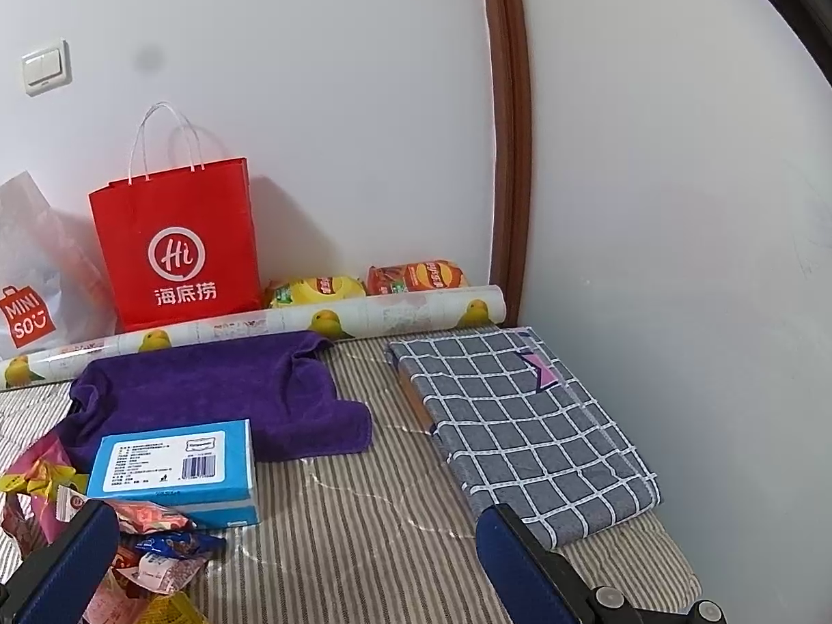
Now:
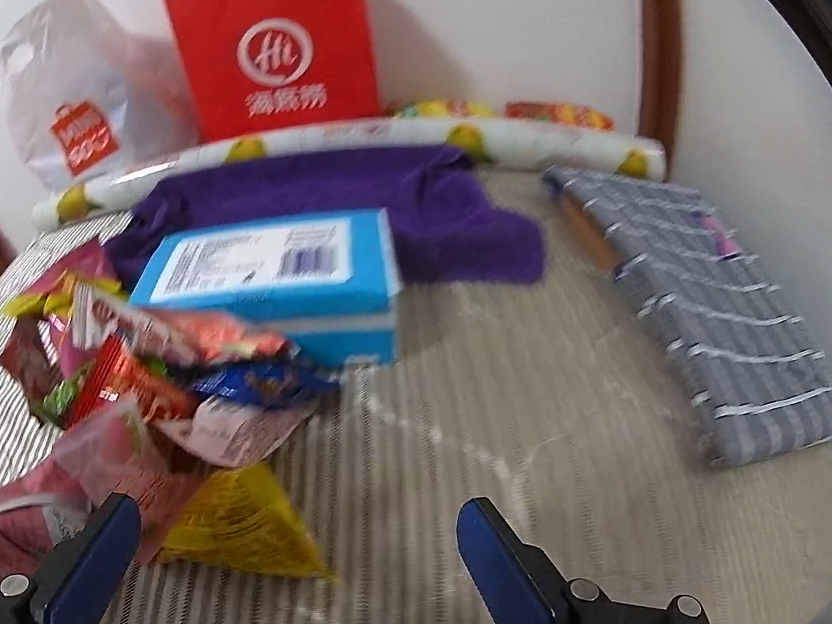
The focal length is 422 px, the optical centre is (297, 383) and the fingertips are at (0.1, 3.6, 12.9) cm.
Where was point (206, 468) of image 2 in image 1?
[149, 595]
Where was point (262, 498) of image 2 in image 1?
[183, 608]
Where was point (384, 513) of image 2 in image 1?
[254, 615]
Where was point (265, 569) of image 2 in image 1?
out of view
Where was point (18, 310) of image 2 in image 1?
[8, 488]
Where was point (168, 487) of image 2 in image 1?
[128, 606]
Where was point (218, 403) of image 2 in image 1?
[152, 557]
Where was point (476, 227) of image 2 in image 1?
[317, 418]
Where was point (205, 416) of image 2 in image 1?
[145, 565]
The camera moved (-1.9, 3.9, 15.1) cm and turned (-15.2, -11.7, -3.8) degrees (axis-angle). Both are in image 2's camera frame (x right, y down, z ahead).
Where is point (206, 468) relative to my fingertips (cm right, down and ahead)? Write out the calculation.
In image 1: (149, 595)
Lens distortion: too large to triangulate
Depth ≈ 20.5 cm
Right of the camera ≈ -4.6 cm
Down from the camera ≈ 4.3 cm
Offset = (right, down, depth) - fingertips = (-4.6, 4.3, 20.5) - (0.1, 3.6, 12.9) = (-4.7, 0.7, 7.6) cm
Between the fingers? no
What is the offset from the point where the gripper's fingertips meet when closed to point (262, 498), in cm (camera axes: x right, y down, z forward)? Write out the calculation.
In image 1: (183, 608)
Lens distortion: too large to triangulate
Depth ≈ 14.2 cm
Right of the camera = (x - centre x) × depth / focal length = (262 - 297) × 14.2 / 422 = -1.2 cm
Down from the camera = (y - centre y) × depth / focal length = (498 - 383) × 14.2 / 422 = 3.9 cm
Offset = (right, down, depth) - fingertips = (-1.2, 3.9, 14.2) - (0.1, 3.6, 12.9) = (-1.3, 0.3, 1.3) cm
Between the fingers? maybe
